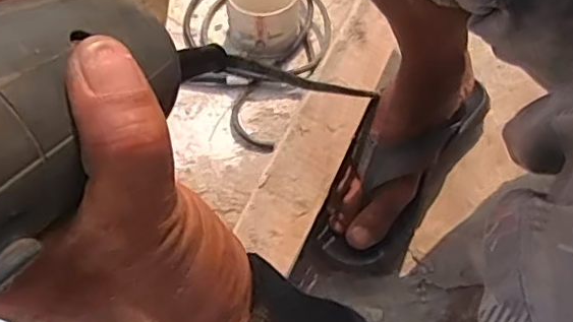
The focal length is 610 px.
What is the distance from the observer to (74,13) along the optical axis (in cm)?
18.6

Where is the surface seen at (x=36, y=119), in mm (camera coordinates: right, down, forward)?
(-61, -10, 154)

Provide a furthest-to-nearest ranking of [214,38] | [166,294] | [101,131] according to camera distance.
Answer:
[214,38] → [166,294] → [101,131]

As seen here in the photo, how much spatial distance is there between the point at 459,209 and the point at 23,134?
1.625 feet

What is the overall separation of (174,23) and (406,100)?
0.301m

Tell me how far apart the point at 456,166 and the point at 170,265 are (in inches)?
18.69

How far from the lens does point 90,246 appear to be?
17.3 cm

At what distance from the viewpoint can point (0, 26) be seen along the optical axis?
0.165 m

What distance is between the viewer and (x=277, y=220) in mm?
504

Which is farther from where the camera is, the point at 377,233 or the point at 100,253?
the point at 377,233

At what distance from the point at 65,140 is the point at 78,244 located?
0.032 metres

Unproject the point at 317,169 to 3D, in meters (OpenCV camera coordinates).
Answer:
(0.026, 0.007, 0.528)

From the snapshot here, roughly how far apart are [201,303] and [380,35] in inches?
18.25

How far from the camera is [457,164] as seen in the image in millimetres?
607

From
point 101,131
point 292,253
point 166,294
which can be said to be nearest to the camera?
point 101,131

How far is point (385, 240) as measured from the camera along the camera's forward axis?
0.547 metres

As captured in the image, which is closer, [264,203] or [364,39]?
[264,203]

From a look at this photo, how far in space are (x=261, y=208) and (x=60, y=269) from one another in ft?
1.076

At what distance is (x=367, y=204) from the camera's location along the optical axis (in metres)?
0.535

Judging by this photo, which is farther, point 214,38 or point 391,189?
point 214,38

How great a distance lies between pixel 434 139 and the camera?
1.834ft

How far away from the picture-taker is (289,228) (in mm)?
504

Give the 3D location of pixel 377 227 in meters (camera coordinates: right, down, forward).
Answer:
(0.079, 0.058, 0.537)
